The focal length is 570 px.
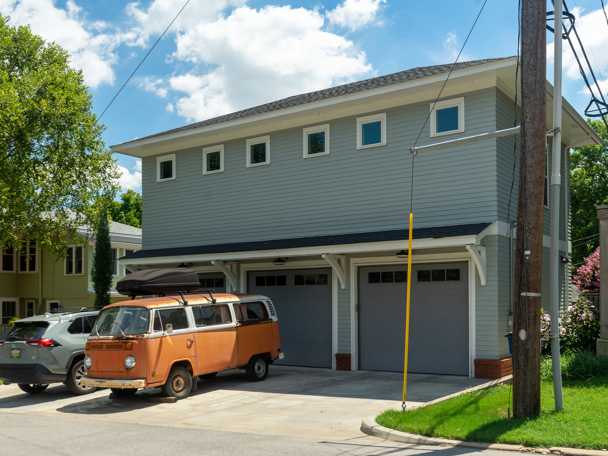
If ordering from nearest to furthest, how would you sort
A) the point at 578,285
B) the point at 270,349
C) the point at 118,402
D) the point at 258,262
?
the point at 118,402
the point at 270,349
the point at 258,262
the point at 578,285

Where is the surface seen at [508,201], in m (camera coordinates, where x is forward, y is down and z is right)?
(13.94, -0.66, 5.05)

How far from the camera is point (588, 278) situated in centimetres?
2347

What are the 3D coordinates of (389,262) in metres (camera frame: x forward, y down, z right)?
(14.59, 0.88, 2.21)

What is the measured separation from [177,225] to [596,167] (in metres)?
28.3

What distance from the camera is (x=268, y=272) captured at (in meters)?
17.2

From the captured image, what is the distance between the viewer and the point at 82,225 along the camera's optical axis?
24.0m

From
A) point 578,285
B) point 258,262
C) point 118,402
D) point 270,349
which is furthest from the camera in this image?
point 578,285

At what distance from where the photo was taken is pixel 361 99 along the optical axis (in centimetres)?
1484

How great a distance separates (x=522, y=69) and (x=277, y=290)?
33.8 feet

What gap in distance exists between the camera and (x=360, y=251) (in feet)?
44.9

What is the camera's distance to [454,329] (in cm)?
1344

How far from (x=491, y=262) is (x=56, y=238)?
1625 cm

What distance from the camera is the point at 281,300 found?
16802 millimetres

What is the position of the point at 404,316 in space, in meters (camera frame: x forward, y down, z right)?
(14.24, 2.23, 2.53)

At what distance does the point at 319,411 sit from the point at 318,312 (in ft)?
19.6

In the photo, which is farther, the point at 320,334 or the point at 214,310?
the point at 320,334

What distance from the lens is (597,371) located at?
1055 cm

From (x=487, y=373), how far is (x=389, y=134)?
6.44 m

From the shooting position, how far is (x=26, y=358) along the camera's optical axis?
12333 mm

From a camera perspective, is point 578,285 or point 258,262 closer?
point 258,262

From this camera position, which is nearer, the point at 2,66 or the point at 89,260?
the point at 2,66

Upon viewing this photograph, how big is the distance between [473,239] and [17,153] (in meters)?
14.7
